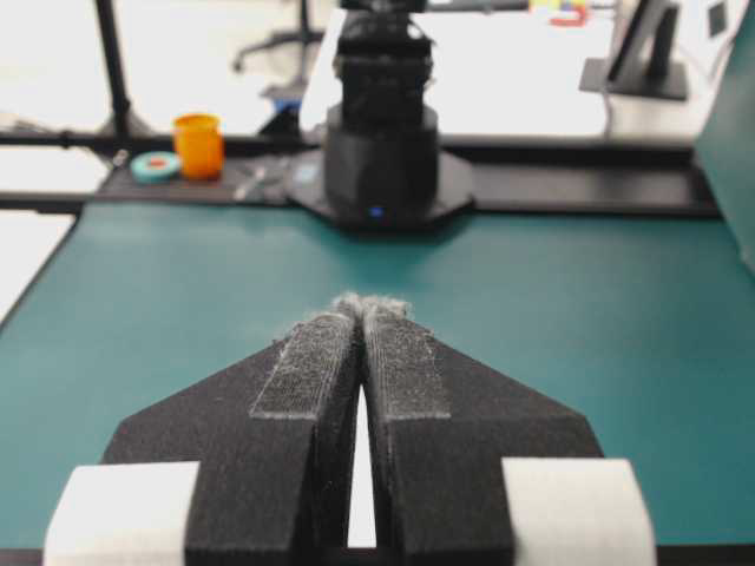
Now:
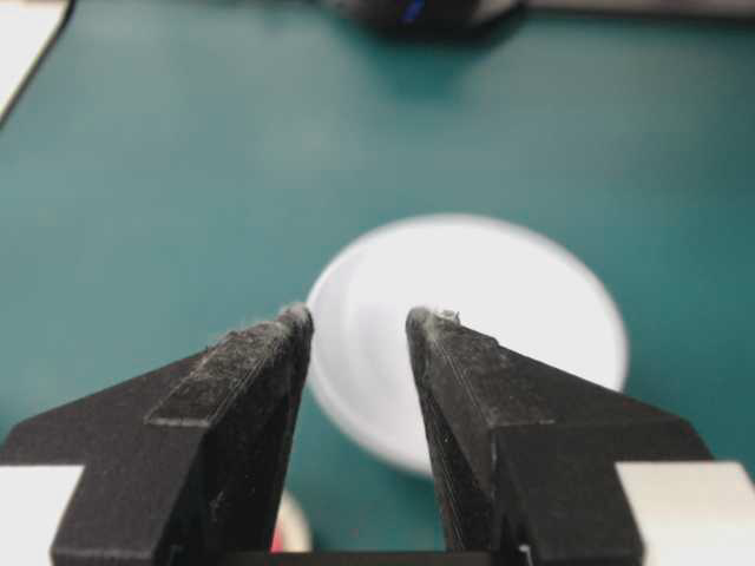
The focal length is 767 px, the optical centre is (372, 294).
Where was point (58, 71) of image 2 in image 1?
[66, 266]
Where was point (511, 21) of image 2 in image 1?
[461, 220]
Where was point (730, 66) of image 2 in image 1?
[652, 251]
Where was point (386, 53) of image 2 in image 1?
[354, 247]
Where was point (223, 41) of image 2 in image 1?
[212, 241]
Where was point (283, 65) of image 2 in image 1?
[264, 258]
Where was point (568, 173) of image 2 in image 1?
[516, 339]
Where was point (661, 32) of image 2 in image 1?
[590, 226]
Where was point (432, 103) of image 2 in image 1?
[395, 285]
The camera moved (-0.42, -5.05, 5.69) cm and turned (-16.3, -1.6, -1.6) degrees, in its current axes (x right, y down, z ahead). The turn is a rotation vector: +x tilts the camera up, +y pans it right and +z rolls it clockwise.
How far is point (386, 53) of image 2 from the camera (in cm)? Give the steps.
Match in image 1: (354, 247)
Lens distortion: small
Without the rotation = (354, 247) rotated by (16.3, 1.6, 1.6) degrees = (380, 18)
Shift in y = 18 - 53 = -35 px
Pixels from centre = 18 - 294 = -276 px
Depth = (focal length * move down - pixels from centre * move ahead) / shift = (767 * (-5.05) - (-276) * 5.69) / (-35) = (-3873.35 - (-1570.44)) / (-35) = -2302.91 / (-35) = 65.8 cm
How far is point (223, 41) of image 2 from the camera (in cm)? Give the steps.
Match in image 1: (212, 241)
Lens distortion: small
Without the rotation = (212, 241) rotated by (16.3, 1.6, 1.6) degrees = (230, 7)
Shift in y = 7 - 41 = -34 px
Pixels from centre = 7 - 294 = -287 px
Depth = (focal length * move down - pixels from centre * move ahead) / shift = (767 * (-5.05) - (-287) * 5.69) / (-34) = (-3873.35 - (-1633.03)) / (-34) = -2240.32 / (-34) = 65.9 cm
